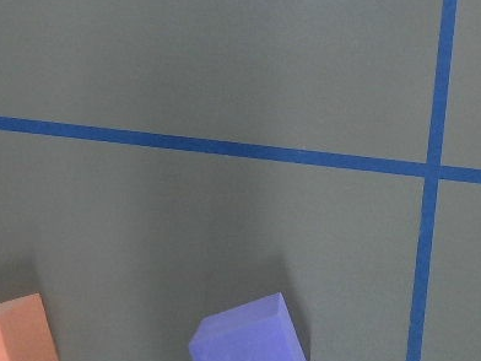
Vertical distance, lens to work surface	41.6 centimetres
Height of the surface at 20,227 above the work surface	0.0 centimetres
